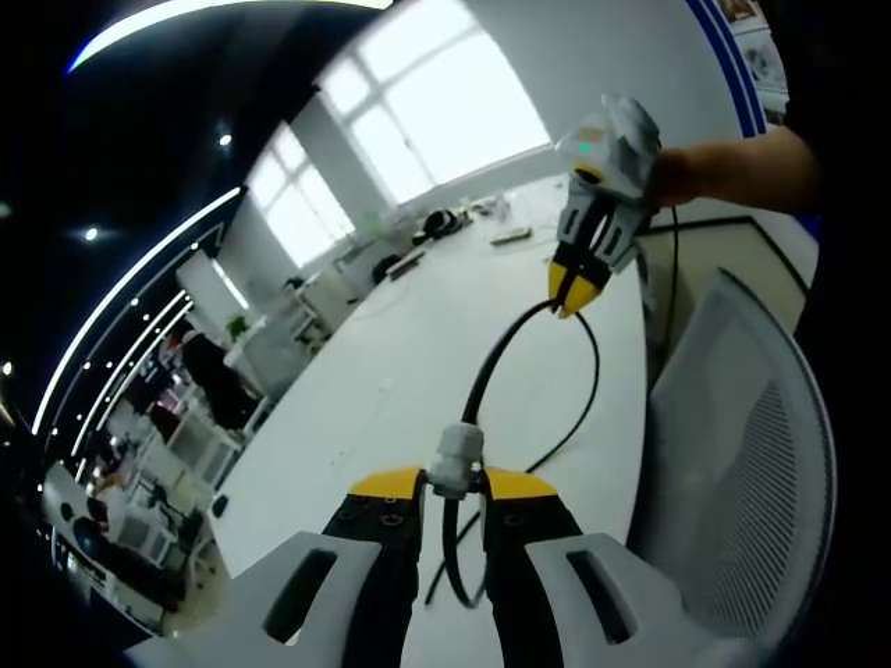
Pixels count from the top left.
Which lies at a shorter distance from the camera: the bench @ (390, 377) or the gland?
The nearer to the camera, of the bench and the gland, is the gland.

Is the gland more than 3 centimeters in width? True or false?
false

